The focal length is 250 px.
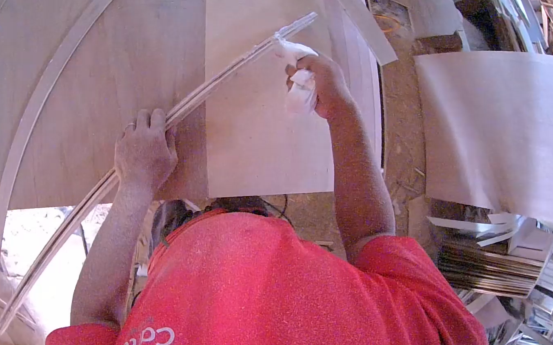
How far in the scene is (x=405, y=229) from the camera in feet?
5.744

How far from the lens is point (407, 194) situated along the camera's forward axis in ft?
5.629

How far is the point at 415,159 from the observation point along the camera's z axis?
162.7cm

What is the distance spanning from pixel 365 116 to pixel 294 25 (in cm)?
26.0

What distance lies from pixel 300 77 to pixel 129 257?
1.267ft

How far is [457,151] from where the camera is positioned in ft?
4.978

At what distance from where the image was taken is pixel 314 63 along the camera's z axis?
0.373m

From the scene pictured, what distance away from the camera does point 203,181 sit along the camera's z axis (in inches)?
18.03

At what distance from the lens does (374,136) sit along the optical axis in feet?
1.892

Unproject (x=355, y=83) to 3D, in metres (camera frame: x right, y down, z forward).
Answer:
(0.188, -0.207, 0.538)

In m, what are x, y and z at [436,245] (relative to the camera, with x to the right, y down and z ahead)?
(1.469, 0.591, 1.863)

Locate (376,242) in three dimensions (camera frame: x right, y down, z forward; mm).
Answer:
(155, 100, 349)

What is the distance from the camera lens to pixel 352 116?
0.382 meters

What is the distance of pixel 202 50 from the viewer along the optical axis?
0.431m
